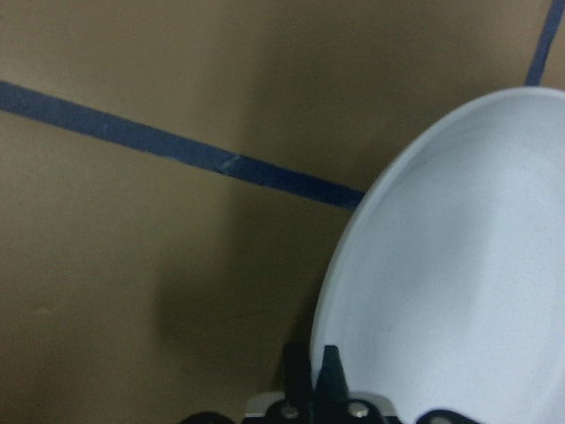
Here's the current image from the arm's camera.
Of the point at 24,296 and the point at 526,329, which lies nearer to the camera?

the point at 24,296

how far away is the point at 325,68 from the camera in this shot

170 mm

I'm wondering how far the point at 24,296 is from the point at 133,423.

64 mm

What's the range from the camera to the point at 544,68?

201 mm

